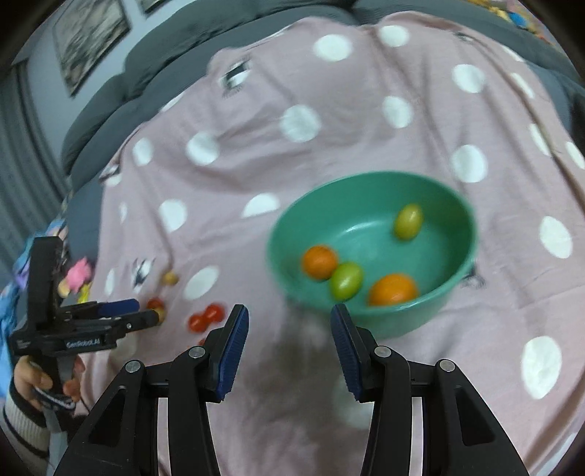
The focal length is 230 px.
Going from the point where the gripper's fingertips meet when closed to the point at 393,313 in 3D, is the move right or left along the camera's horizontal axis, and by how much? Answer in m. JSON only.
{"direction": "right", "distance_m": 0.062}

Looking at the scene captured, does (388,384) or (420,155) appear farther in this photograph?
(420,155)

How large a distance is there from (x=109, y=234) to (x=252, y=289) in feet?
1.649

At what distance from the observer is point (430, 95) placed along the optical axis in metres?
0.282

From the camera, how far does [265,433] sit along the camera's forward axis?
0.419 ft

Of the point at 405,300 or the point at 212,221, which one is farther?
the point at 212,221

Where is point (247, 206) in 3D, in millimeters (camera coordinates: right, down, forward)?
(-86, -88, 435)

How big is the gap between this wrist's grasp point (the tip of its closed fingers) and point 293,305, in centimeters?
9.2

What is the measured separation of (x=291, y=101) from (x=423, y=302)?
14.94 inches

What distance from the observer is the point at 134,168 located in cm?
43.8

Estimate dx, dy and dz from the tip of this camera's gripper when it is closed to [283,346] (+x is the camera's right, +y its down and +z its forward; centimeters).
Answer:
(-0.8, 4.7, 5.7)

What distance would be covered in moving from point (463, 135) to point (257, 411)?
47.1 cm

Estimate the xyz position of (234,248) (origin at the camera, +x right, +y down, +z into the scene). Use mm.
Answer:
(-99, -4, 387)

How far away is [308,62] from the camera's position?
0.989 ft

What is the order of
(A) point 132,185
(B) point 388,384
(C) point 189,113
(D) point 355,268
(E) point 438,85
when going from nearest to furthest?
(B) point 388,384 → (D) point 355,268 → (E) point 438,85 → (C) point 189,113 → (A) point 132,185

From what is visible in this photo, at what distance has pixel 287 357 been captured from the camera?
0.183 m

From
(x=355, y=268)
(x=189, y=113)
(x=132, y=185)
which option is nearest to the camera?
(x=355, y=268)

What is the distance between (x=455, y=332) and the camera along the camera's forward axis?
0.154 metres

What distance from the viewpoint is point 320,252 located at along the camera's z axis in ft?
0.831

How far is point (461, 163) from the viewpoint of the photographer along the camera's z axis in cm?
27.3

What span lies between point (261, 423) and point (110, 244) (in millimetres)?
603

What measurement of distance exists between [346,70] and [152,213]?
1.635 feet

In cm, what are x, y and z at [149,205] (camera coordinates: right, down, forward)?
(-33.0, -10.5, 44.2)

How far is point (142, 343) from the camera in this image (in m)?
0.280

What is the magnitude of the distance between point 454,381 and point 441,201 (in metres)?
0.211

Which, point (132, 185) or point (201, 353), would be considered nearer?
point (201, 353)

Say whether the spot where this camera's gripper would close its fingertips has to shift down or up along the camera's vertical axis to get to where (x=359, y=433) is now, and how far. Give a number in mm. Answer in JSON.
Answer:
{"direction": "down", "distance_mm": 101}
